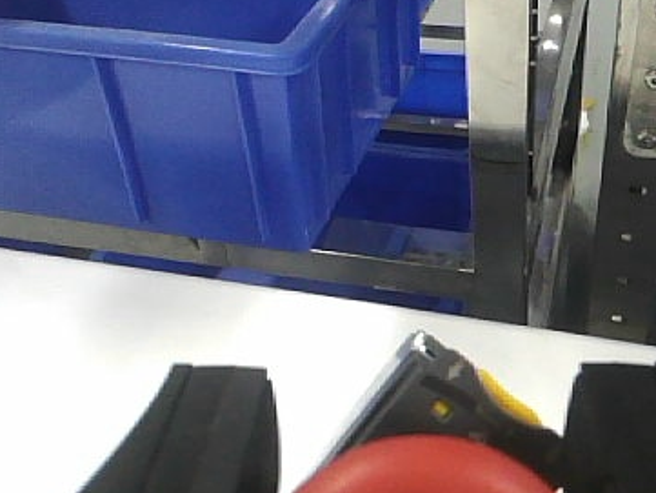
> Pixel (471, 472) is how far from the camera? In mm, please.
91 millimeters
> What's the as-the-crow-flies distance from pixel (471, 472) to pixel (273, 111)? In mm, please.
519 millimeters
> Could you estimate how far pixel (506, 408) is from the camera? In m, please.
0.128 meters
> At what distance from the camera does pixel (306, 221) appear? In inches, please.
25.7 inches
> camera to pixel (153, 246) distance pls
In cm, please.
71.5 centimeters
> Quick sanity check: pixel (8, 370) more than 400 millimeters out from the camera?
yes
